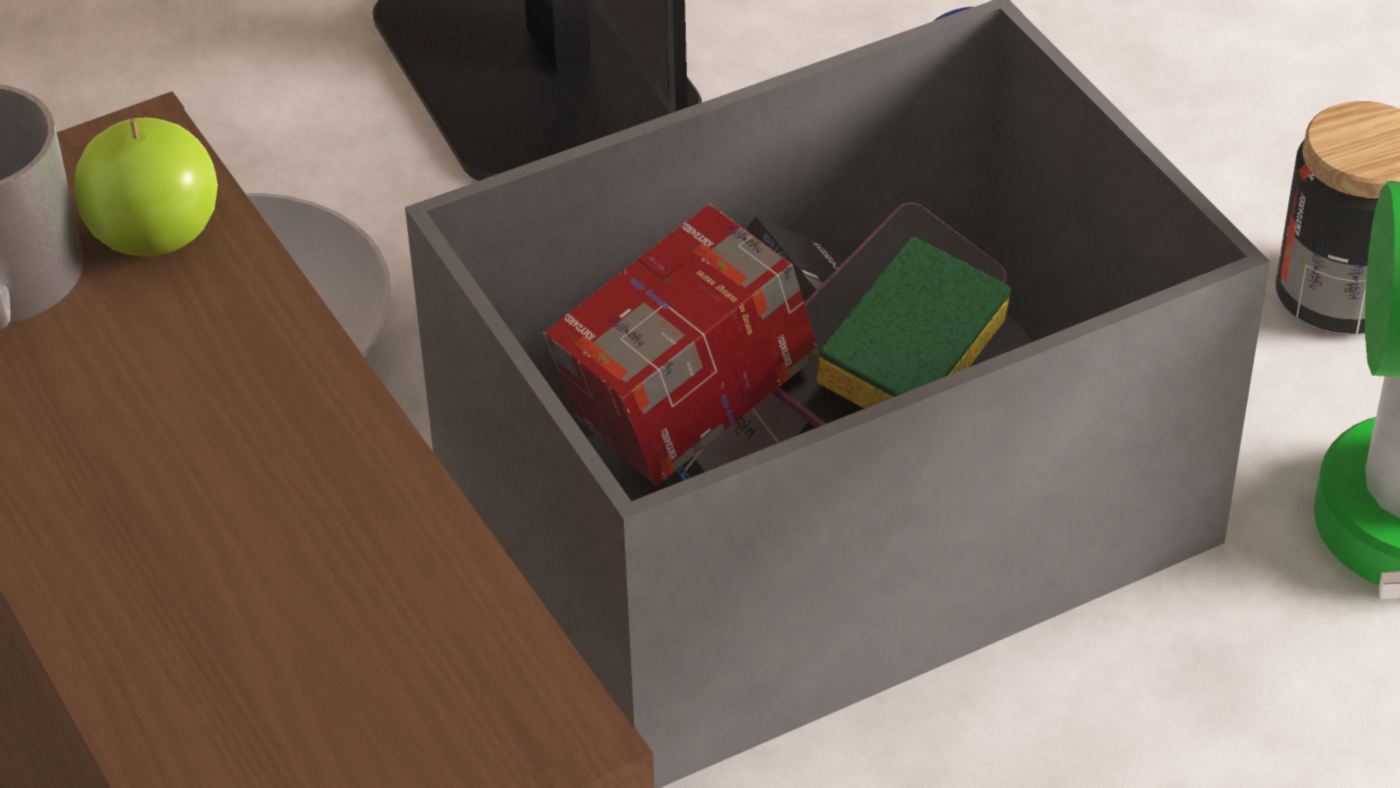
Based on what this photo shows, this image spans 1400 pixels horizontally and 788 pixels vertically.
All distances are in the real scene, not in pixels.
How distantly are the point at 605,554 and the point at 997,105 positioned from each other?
434 mm

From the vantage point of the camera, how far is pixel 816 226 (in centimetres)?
175.1

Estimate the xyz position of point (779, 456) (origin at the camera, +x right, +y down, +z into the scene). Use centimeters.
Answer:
(3.9, 3.1, 145.8)

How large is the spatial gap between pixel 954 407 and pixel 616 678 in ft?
0.743

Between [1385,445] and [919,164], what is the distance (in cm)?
32.0

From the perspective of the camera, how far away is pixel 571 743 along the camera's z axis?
119.2 centimetres

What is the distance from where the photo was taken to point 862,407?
1591mm

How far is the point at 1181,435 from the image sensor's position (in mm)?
1616

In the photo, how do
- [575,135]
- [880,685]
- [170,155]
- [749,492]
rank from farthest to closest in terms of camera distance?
[575,135] > [880,685] > [749,492] > [170,155]

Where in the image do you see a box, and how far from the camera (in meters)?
(683, 343), 1.513 meters

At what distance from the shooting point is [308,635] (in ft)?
4.050

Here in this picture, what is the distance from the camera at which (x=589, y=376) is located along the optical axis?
1521mm

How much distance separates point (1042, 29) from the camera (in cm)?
204.7

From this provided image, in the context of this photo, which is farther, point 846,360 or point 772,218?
point 772,218

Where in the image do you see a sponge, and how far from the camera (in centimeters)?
(913, 326), 157.0 centimeters

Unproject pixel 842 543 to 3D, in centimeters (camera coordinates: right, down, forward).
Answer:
(7.4, 7.7, 152.9)

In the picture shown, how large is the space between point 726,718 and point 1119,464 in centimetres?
25.3

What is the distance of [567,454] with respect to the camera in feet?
4.851

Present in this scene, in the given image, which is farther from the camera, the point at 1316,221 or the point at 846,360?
the point at 1316,221
